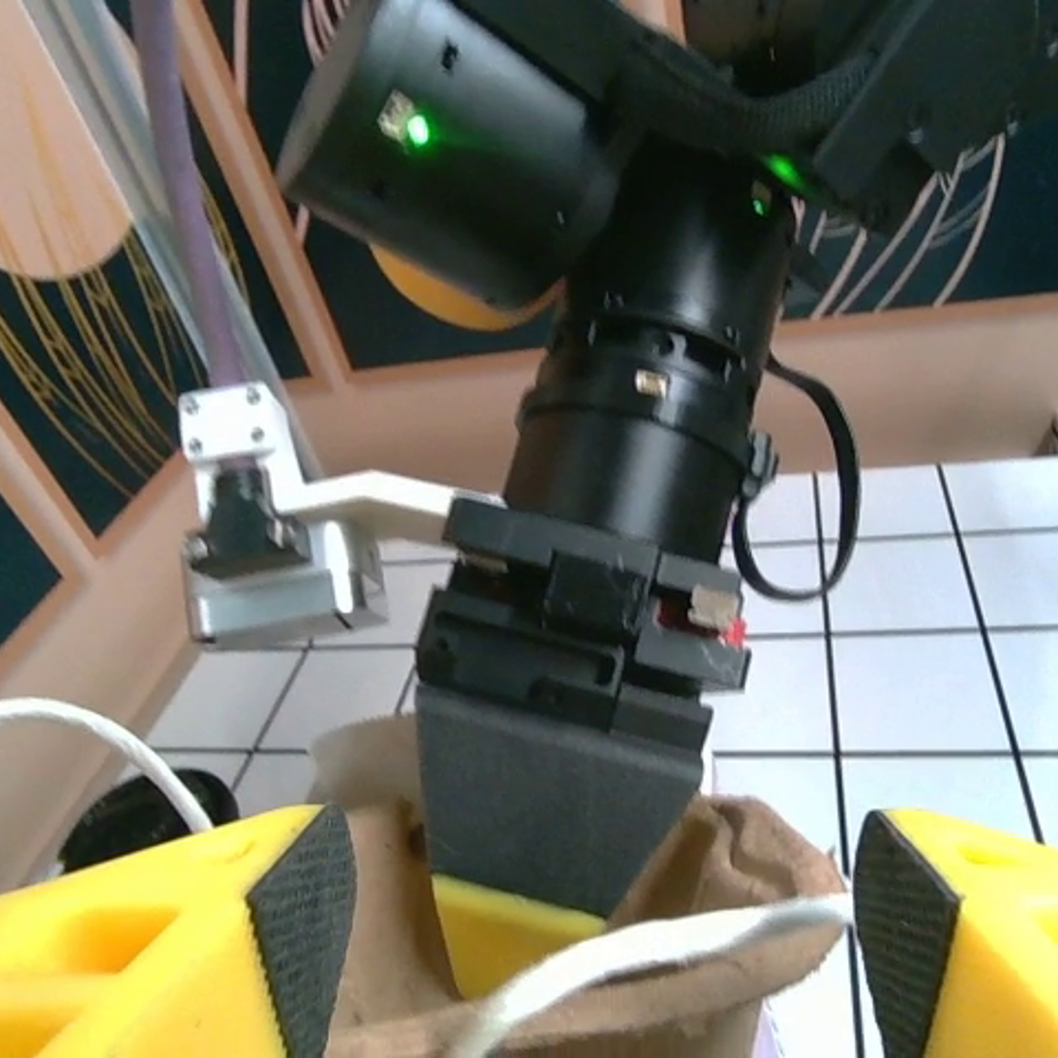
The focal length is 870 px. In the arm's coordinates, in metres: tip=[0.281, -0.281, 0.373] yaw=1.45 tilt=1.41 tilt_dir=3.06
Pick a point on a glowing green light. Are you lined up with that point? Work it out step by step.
Glowing green light: pixel (415, 131)
Where the gripper would land if lowered straight down: (638, 950)
Error right in the image: about -0.025 m
Error up in the image: about 0.126 m
Image right, in the arm's axes = (cos(yaw), sin(yaw)) = (cos(1.45), sin(1.45)) = (0.121, 0.993)
Image up, in the arm's axes = (-sin(yaw), cos(yaw)) = (-0.993, 0.121)
Move = error right * image right + error up * image up = -0.025 * (0.121, 0.993) + 0.126 * (-0.993, 0.121) = (-0.128, -0.010) m
Goal = tip + move = (0.281, -0.281) + (-0.128, -0.010) = (0.153, -0.291) m
Length of the move = sqrt((-0.128)^2 + (-0.010)^2) = 0.128 m
Lined up (within 0.02 m)? 0.128 >= 0.02, so no
